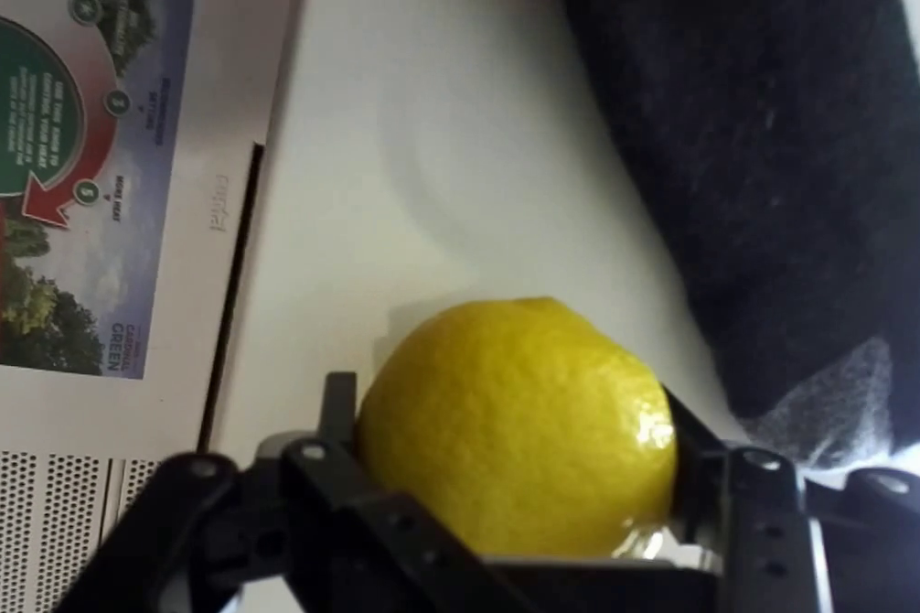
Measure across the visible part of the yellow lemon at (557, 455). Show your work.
Physical span ≈ 6.2 cm
Endpoints: (401, 341), (653, 525)
Apparent span = √((653 - 401)² + (525 - 341)²) = 312 px
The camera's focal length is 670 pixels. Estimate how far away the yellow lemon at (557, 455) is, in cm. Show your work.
Depth = focal length · physical span / apparent span = 670 · 6.2 / 312 = 13.3 cm
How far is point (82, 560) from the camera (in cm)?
39.7
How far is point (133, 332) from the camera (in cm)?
34.1
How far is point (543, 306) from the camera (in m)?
0.146
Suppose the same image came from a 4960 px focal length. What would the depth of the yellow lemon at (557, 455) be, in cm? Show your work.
Depth = focal length · physical span / apparent span = 4960 · 6.2 / 312 = 98.6 cm
